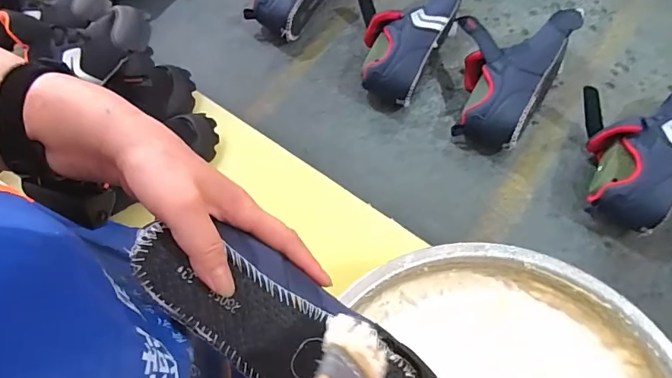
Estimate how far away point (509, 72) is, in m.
0.562
